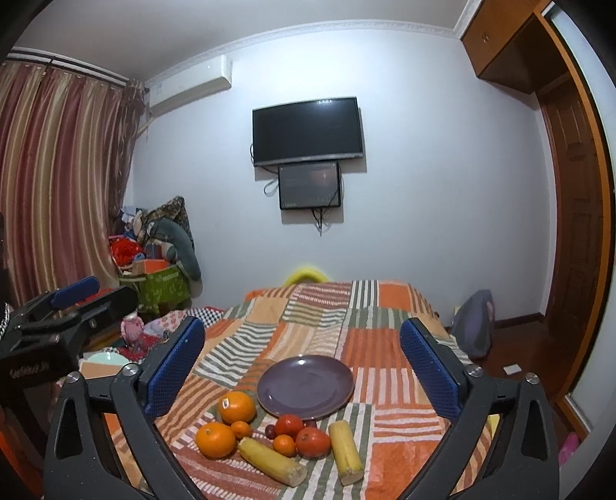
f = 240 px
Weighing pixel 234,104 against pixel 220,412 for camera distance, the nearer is pixel 220,412.
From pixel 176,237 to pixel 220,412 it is 159 centimeters.
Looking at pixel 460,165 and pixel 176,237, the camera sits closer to pixel 460,165.
